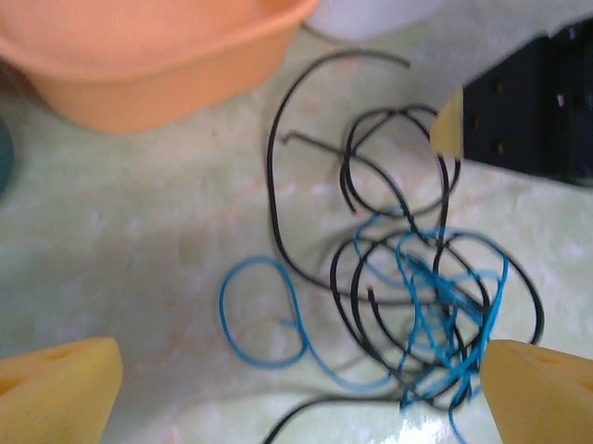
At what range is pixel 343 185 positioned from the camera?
0.221m

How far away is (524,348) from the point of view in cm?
8.3

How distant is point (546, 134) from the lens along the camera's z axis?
0.472 feet

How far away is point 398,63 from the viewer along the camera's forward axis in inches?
10.51

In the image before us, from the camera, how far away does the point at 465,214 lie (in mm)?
241

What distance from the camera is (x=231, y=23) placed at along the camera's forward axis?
0.759ft

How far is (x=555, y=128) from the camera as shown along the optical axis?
13.8cm

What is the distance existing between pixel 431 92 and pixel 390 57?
0.130 feet

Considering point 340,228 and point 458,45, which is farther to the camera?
point 458,45

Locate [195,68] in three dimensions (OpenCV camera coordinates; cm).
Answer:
(-4.4, -6.6, 15.7)

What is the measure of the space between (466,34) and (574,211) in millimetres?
163

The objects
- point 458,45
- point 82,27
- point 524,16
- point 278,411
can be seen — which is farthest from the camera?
point 524,16

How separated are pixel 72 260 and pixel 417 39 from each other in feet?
0.912

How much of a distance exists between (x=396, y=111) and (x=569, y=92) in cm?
12.5

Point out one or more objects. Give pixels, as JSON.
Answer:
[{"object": "black cable", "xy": [271, 177]}]

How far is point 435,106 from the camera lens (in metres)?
0.263

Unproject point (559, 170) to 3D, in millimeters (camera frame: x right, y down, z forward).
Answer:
(97, -19, 133)

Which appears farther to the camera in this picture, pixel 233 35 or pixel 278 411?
pixel 278 411
